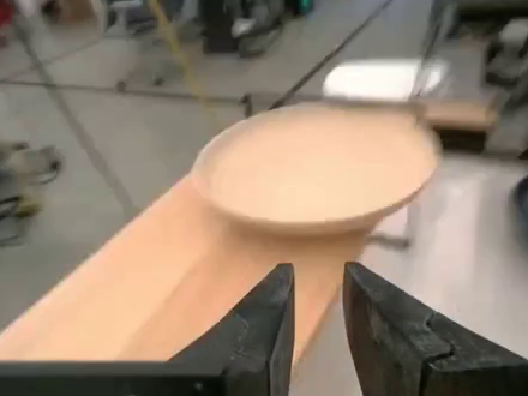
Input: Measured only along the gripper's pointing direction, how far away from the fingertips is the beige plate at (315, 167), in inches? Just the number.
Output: 10.0
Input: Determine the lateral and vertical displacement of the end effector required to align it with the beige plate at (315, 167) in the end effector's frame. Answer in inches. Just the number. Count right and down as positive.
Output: [0.5, 1.0]
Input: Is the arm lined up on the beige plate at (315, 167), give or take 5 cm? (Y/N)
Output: Y
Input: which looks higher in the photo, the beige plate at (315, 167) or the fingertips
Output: the beige plate at (315, 167)
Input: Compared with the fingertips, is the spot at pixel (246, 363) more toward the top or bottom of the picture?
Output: bottom
